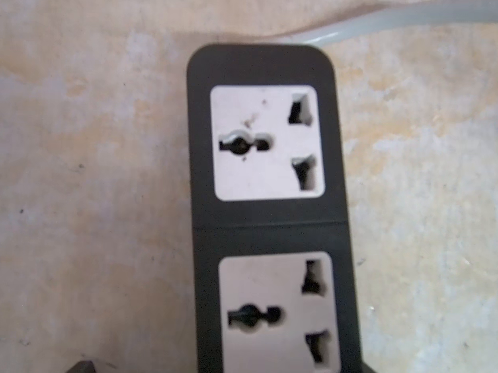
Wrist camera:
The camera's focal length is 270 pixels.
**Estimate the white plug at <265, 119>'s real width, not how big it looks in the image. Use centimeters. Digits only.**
3.5

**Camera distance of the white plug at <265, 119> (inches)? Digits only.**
3.4

